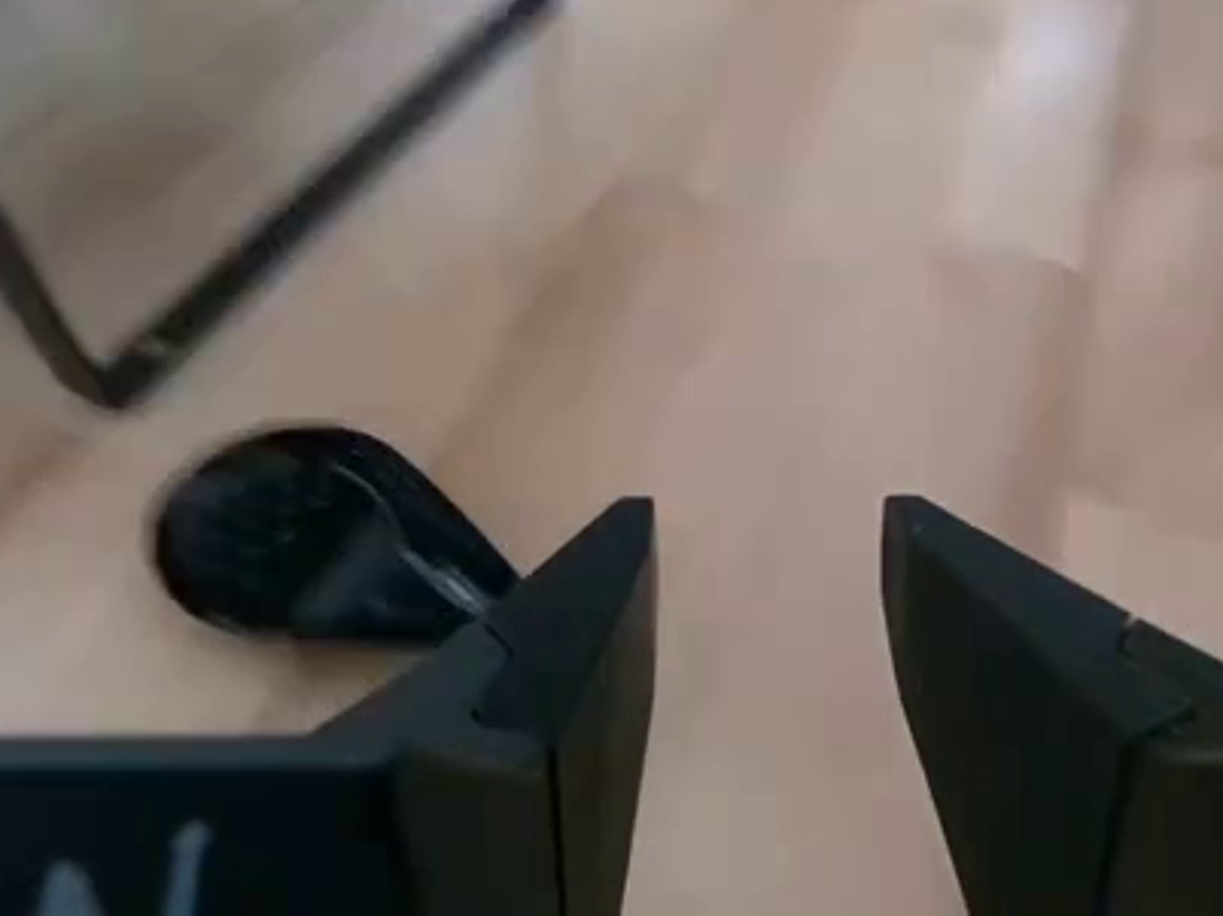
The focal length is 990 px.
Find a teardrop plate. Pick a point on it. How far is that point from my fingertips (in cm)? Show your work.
Where the fingertips would meet: at (777, 551), depth ≈ 11.0 cm
Teardrop plate: at (299, 537), depth ≈ 20.0 cm
Forward = object depth − fingertip depth = 20.0 − 11.0 = 9.0 cm
Right of the fingertips ≈ -8.9 cm
Down from the fingertips ≈ 1.3 cm
Total distance = √(forward² + right² + down²) = √(9.0² + (-8.9)² + 1.3²) = 12.7 cm
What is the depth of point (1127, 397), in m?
0.26
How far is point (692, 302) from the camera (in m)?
0.27
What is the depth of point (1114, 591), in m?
0.22
